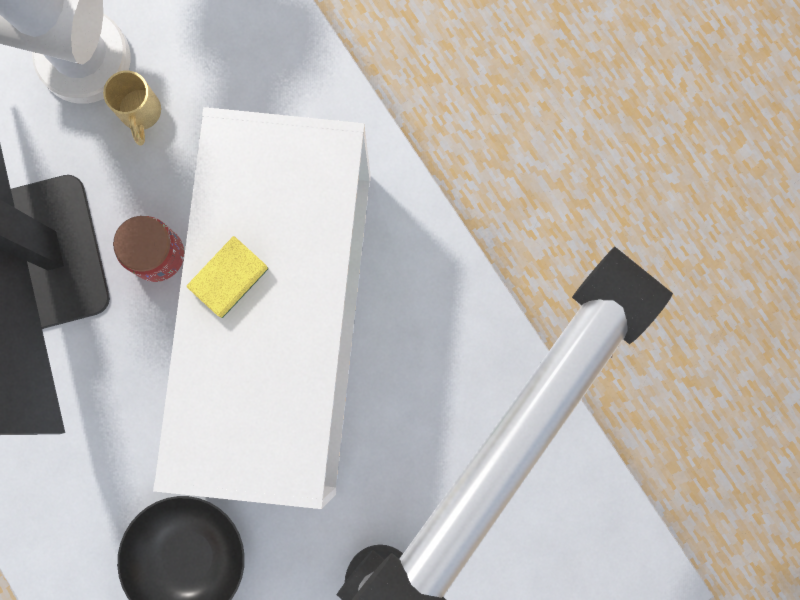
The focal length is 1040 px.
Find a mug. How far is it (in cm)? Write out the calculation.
Location: (129, 97)
Edge pixels: (112, 75), (151, 126)
Size in the image = √((151 − 112)² + (126 − 75)²) = 64 px
True size ≈ 9.3 cm
Distance from the camera = focal length × true size / size in the image = 1040 × 9.3 / 64 = 151.1 cm
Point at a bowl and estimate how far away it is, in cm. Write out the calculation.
Location: (181, 552)
Edge pixels: (119, 548), (243, 548)
Size in the image = 243 − 119 = 124 px
True size ≈ 17.5 cm
Distance from the camera = focal length × true size / size in the image = 1040 × 17.5 / 124 = 146.8 cm
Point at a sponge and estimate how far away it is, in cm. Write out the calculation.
Location: (227, 277)
Edge pixels: (204, 302), (251, 251)
Size in the image = √((251 − 204)² + (302 − 251)²) = 69 px
True size ≈ 8.5 cm
Distance from the camera = focal length × true size / size in the image = 1040 × 8.5 / 69 = 128.1 cm
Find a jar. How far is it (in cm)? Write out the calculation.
Location: (148, 248)
Edge pixels: (132, 272), (165, 224)
Size in the image = √((165 − 132)² + (272 − 224)²) = 58 px
True size ≈ 8.2 cm
Distance from the camera = focal length × true size / size in the image = 1040 × 8.2 / 58 = 147.0 cm
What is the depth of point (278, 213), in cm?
130.0
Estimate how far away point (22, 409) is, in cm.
130.4
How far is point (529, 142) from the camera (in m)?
2.371
